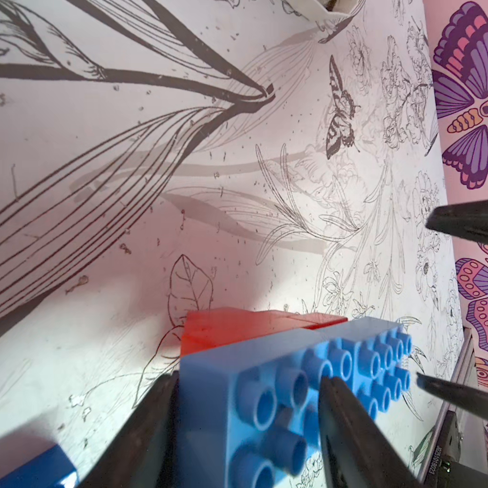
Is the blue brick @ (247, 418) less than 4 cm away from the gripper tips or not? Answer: Yes
